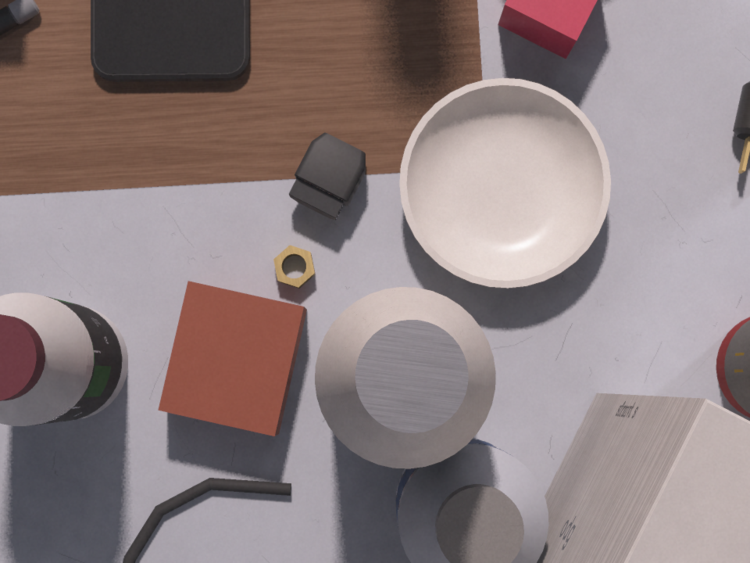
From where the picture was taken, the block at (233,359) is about 57.7 cm away.
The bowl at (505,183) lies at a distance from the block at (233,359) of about 13.9 cm.
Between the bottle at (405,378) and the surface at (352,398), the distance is 6.2 cm.
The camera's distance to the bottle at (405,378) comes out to 37.1 cm.
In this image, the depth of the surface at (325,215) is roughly 59.9 cm.
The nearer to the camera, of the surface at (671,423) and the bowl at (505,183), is the surface at (671,423).
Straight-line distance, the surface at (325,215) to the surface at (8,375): 17.0 cm.
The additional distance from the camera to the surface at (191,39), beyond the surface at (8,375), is 12.4 cm.
